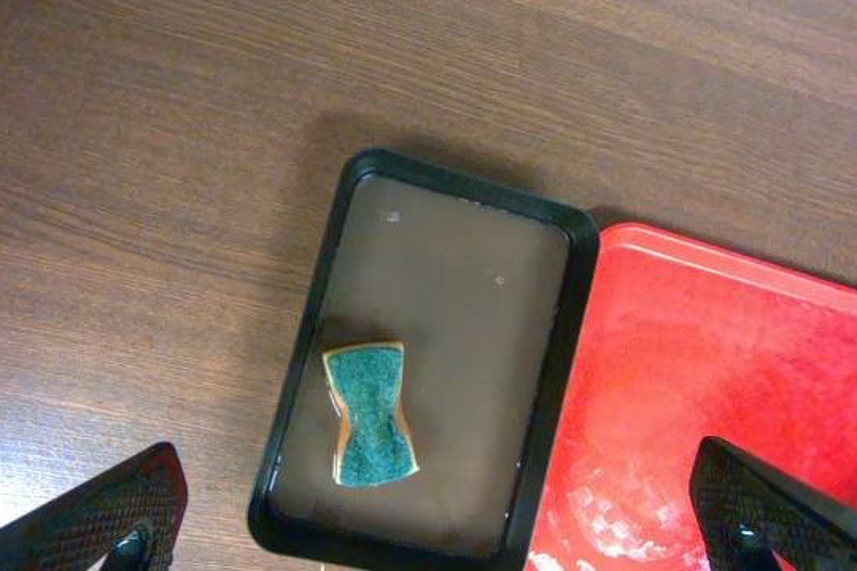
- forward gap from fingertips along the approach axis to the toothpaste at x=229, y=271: No toothpaste visible.
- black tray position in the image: x=441, y=285
